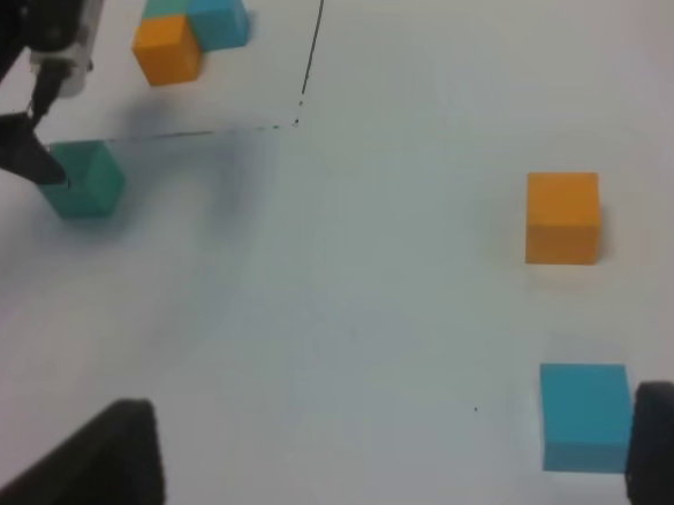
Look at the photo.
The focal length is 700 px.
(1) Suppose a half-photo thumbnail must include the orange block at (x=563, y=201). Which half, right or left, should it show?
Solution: Right.
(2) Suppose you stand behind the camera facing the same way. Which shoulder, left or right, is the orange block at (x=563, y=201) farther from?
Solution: Left.
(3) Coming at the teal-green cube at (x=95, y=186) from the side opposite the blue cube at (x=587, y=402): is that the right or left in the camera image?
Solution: Left.
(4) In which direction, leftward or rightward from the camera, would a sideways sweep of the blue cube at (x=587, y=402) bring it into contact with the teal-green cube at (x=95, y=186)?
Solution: Leftward.
